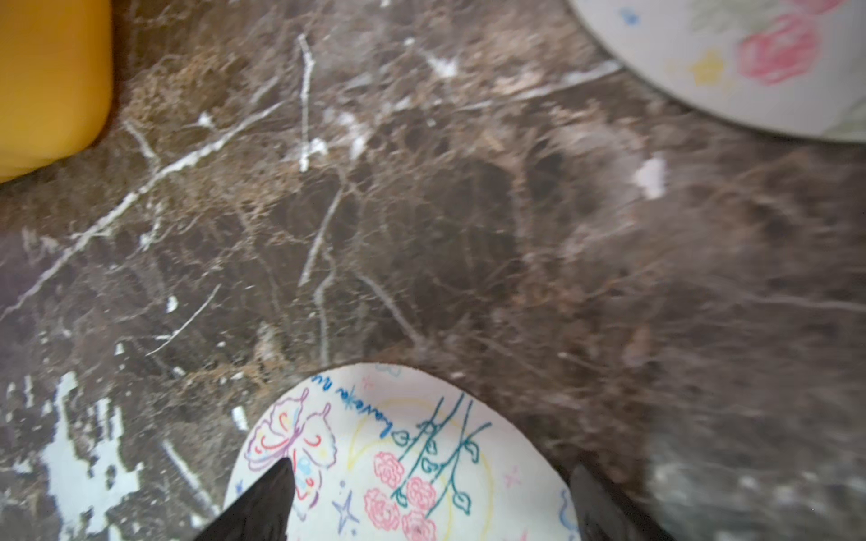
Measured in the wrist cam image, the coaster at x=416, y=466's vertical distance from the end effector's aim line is 2.5 centimetres down.
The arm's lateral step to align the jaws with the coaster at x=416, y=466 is 1.0 centimetres left.
